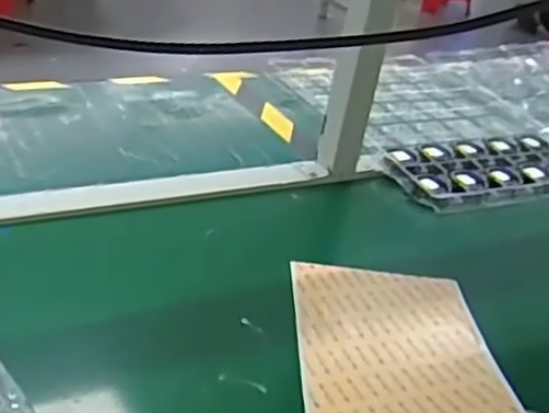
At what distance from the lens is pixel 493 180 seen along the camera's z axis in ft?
3.206

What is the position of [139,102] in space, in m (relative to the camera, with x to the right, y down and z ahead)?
(-0.190, -0.146, 1.027)

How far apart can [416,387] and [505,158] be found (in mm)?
508

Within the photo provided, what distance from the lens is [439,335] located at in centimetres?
68.2

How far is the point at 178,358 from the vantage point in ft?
2.008

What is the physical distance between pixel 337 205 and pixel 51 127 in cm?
37.6

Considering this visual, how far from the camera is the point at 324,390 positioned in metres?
0.596

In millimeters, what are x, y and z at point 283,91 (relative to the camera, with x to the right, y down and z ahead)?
(13, -174, 1127)

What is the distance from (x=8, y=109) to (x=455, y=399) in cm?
65.2

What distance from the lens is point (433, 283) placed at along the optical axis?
755 millimetres

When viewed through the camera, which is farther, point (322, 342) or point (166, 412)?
point (322, 342)

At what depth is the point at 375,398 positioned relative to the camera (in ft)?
1.950

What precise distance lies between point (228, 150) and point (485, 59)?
2.171 feet

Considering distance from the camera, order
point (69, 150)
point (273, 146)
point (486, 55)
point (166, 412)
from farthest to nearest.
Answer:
1. point (486, 55)
2. point (273, 146)
3. point (69, 150)
4. point (166, 412)

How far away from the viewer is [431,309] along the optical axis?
71.6cm

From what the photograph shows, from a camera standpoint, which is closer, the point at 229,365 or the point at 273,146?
the point at 229,365

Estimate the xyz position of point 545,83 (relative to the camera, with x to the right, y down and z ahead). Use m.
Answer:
(0.474, -0.216, 1.349)

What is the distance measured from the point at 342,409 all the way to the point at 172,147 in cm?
45.5

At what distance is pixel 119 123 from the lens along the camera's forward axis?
0.954 meters

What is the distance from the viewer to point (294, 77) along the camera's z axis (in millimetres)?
1168

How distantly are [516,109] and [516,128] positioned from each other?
0.083 meters

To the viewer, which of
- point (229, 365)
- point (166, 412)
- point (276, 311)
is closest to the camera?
point (166, 412)
